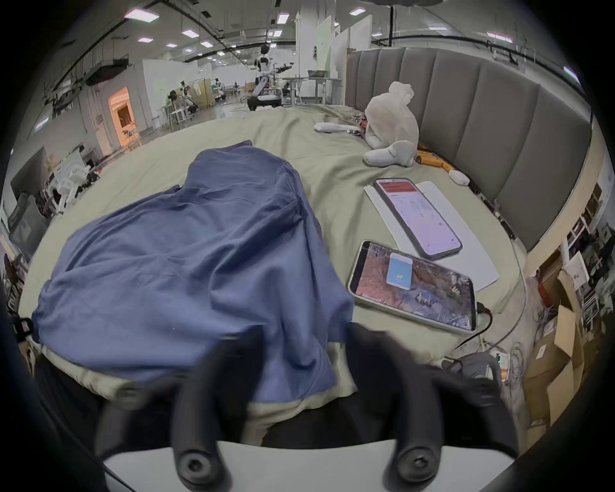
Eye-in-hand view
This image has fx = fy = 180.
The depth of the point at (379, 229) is 21.7 cm.
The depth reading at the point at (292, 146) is 38.4 cm.
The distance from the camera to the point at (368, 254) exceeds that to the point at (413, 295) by 3.1 cm.
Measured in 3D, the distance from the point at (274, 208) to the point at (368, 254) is 11.0 cm.
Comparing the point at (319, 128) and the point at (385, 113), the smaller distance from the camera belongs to the point at (385, 113).
